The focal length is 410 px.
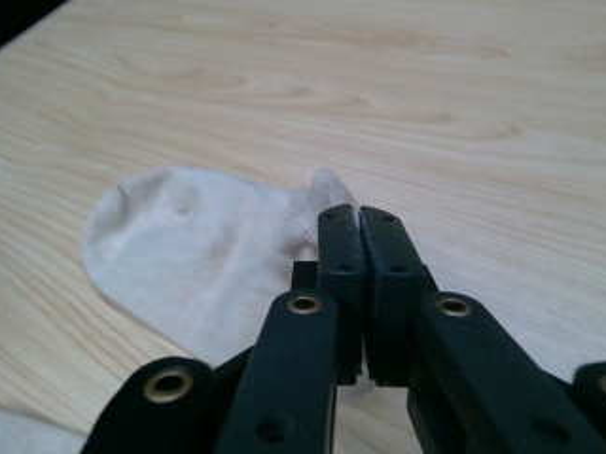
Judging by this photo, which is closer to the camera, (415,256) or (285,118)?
(415,256)

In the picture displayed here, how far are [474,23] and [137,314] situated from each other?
24.7 cm

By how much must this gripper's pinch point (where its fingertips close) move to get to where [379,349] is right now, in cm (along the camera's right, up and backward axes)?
(0.1, -1.7, 3.2)

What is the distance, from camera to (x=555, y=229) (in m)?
0.154

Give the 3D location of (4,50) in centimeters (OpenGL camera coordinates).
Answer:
(-28.0, 16.7, -39.8)

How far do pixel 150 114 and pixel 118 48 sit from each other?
0.113 meters

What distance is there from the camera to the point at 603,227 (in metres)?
0.150

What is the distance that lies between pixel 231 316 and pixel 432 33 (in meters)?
0.206

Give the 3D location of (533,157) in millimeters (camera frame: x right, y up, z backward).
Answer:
(101, 30, -176)

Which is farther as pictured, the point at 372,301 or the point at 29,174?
the point at 29,174

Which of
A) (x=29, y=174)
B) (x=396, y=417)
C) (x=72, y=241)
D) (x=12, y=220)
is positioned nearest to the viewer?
(x=396, y=417)

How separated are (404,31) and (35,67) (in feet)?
1.020

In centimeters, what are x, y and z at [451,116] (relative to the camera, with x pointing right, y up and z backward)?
(7.5, 5.6, -20.3)

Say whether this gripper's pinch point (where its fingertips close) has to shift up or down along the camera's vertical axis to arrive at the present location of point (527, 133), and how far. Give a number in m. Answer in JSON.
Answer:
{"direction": "up", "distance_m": 0.050}

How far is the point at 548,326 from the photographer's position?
0.135m

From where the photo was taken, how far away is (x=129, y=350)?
0.566ft

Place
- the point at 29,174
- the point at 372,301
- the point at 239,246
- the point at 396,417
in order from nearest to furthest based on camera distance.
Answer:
the point at 372,301, the point at 396,417, the point at 239,246, the point at 29,174

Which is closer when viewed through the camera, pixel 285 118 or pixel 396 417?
pixel 396 417

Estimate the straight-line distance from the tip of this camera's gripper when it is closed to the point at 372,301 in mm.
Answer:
32

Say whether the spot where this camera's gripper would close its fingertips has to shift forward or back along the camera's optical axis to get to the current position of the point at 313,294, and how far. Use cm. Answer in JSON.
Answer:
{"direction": "back", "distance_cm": 3.5}

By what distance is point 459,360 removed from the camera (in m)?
0.059

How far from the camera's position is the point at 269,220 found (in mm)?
192

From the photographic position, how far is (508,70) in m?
0.212

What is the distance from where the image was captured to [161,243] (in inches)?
7.99

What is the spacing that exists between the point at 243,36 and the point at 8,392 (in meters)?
0.257

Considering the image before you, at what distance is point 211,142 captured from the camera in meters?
0.239
